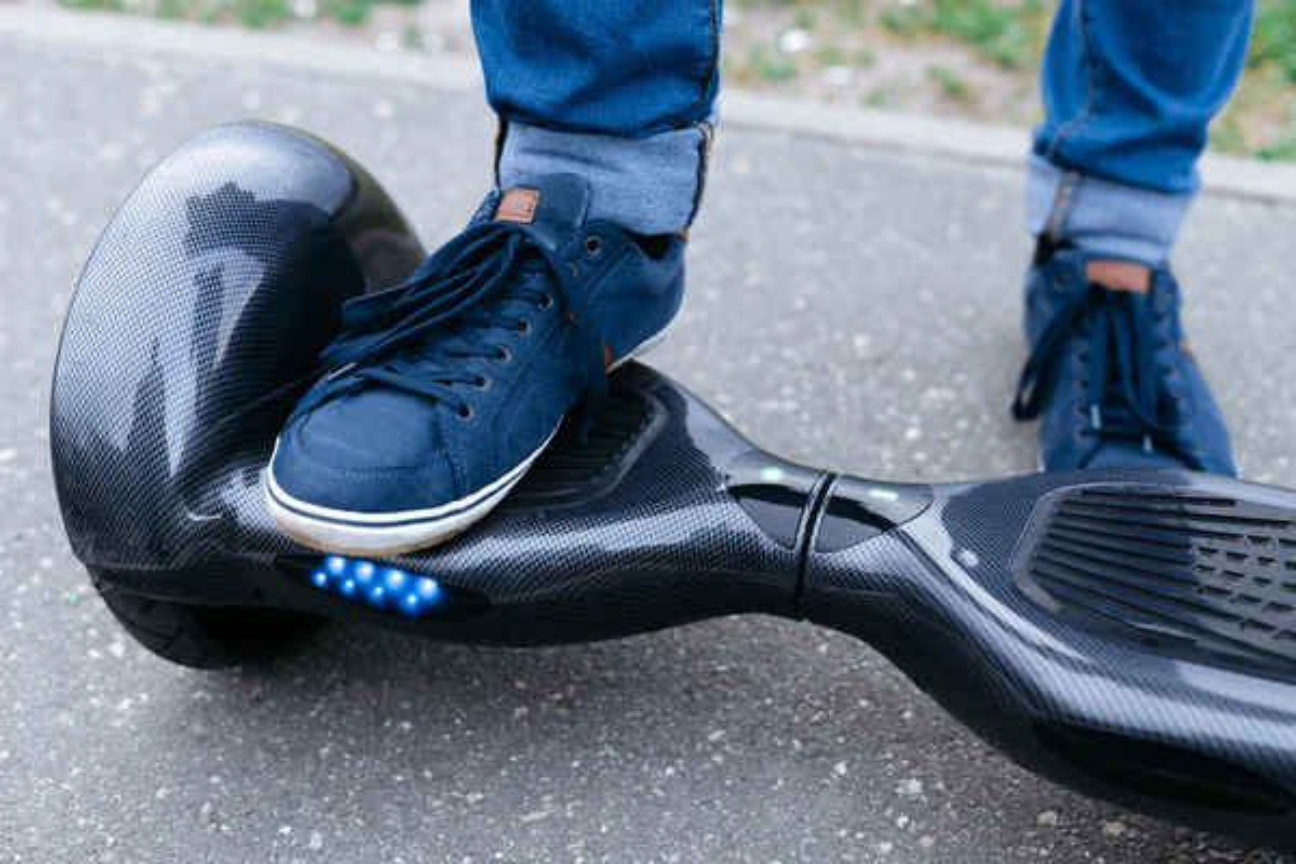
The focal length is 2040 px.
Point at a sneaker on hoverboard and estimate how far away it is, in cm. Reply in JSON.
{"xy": [469, 370], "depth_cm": 101.1}
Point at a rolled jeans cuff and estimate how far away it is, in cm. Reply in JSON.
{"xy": [616, 171], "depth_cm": 106.7}
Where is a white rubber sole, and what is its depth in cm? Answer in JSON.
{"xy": [407, 521], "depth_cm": 96.5}
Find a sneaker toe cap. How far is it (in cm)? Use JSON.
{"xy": [361, 463], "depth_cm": 96.1}
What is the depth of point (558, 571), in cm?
98.9
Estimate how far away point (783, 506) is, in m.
1.001
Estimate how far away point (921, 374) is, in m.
1.349
